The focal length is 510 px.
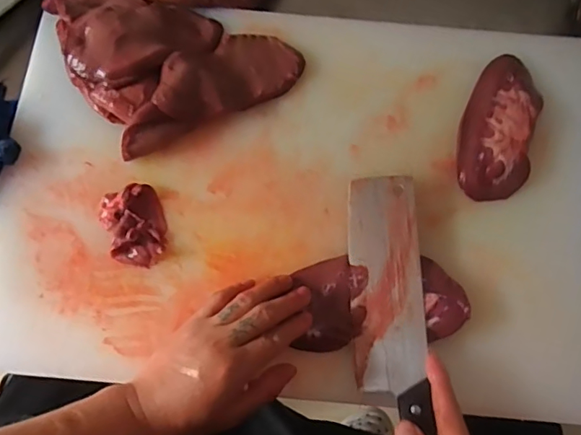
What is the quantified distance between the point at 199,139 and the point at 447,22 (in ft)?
1.02

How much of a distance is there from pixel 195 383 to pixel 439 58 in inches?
16.28

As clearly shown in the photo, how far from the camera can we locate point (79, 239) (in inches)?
19.07

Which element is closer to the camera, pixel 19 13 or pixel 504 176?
pixel 504 176

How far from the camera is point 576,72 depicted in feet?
1.78

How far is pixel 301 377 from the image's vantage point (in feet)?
1.45

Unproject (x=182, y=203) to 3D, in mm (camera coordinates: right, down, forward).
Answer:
(-104, -13, 497)

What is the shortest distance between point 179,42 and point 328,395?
374mm

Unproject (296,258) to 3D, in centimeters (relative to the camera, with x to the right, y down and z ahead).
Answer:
(0.6, 3.9, 47.8)

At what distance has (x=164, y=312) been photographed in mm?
465

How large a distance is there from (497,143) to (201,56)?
0.31m

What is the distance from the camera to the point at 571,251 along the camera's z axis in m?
0.49

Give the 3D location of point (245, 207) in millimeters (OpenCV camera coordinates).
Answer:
(-44, -9, 497)

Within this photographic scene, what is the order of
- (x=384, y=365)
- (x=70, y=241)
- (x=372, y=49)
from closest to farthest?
(x=384, y=365), (x=70, y=241), (x=372, y=49)

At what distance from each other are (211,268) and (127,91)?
0.19 m

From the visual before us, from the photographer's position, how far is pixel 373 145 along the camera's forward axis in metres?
0.52

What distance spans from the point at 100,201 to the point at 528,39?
0.48 metres

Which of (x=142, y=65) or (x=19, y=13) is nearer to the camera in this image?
(x=142, y=65)

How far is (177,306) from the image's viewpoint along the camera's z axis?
18.30 inches

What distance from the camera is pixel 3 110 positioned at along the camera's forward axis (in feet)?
1.73

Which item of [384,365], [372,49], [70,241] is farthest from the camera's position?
[372,49]

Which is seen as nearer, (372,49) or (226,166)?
(226,166)

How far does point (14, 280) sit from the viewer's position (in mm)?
471
